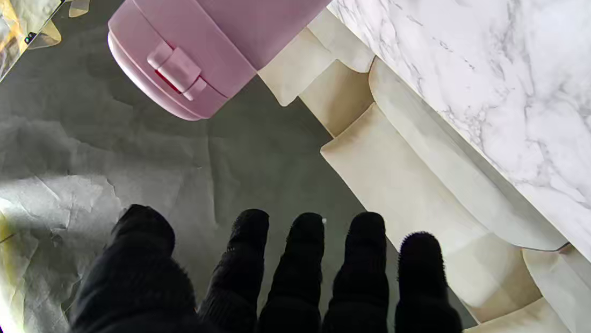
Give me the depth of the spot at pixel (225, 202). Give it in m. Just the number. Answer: 0.666
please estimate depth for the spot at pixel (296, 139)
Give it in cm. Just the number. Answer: 65.0
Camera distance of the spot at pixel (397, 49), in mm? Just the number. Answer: 400
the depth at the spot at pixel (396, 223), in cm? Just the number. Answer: 58.2
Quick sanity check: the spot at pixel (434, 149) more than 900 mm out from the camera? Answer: no
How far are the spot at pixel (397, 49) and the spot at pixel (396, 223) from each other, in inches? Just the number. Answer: 12.9
